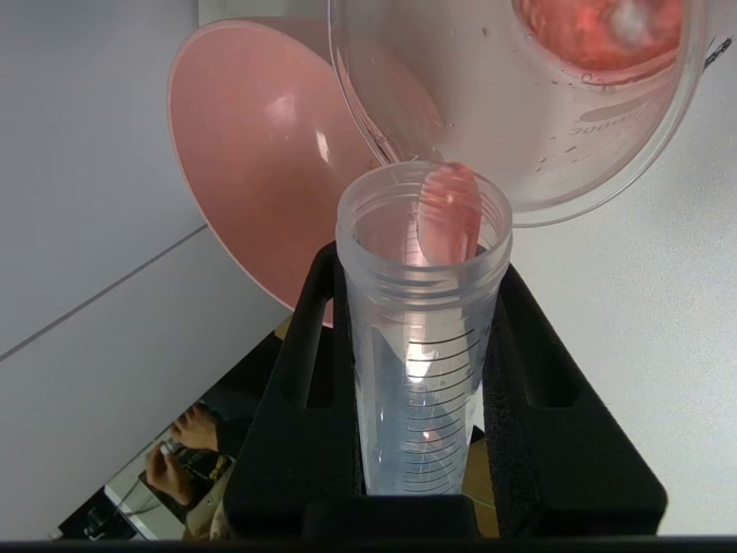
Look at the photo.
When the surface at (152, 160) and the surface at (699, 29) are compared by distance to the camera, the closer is the surface at (699, 29).
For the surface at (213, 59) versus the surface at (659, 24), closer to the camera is the surface at (659, 24).
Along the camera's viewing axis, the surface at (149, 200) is 365 millimeters out.
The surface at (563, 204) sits 110 millimeters from the camera.
